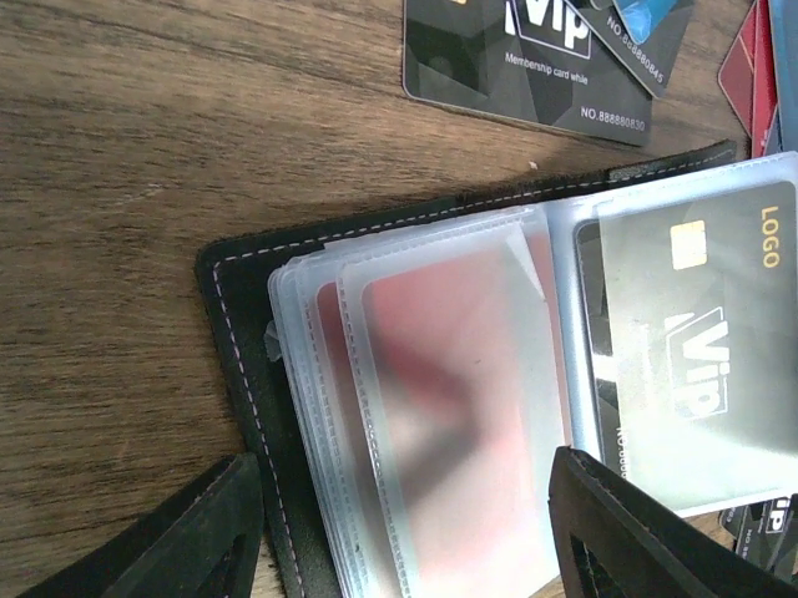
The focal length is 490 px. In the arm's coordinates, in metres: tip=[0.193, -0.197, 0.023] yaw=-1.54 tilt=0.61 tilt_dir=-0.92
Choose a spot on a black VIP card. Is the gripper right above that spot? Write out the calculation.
Black VIP card: at (516, 59)
Where the gripper would land: (388, 466)
Offset right in the image ≈ 0.041 m
Offset up in the image ≈ 0.092 m
Image right, in the arm's axes = (cos(yaw), sin(yaw)) = (cos(-1.54), sin(-1.54)) = (0.031, -1.000)
Image up, in the arm's axes = (-sin(yaw), cos(yaw)) = (1.000, 0.031)
Move = offset right × image right + offset up × image up = 0.041 × (0.031, -1.000) + 0.092 × (1.000, 0.031) = (0.093, -0.038) m
Goal = tip + move = (0.193, -0.197) + (0.093, -0.038) = (0.286, -0.235) m
Length of the move = √(0.093² + (-0.038)²) = 0.100 m
Lined up (within 0.02 m)? 0.100 ≥ 0.02, so no
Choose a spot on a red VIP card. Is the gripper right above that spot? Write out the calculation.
Red VIP card: at (766, 99)
Where the gripper would land: (388, 466)
Offset right in the image ≈ 0.159 m
Offset up in the image ≈ 0.100 m
Image right, in the arm's axes = (cos(yaw), sin(yaw)) = (cos(-1.54), sin(-1.54)) = (0.031, -1.000)
Image up, in the arm's axes = (-sin(yaw), cos(yaw)) = (1.000, 0.031)
Move = offset right × image right + offset up × image up = 0.159 × (0.031, -1.000) + 0.100 × (1.000, 0.031) = (0.105, -0.156) m
Goal = tip + move = (0.193, -0.197) + (0.105, -0.156) = (0.298, -0.353) m
Length of the move = √(0.105² + (-0.156)²) = 0.188 m
Lined up (within 0.02 m)? 0.188 ≥ 0.02, so no
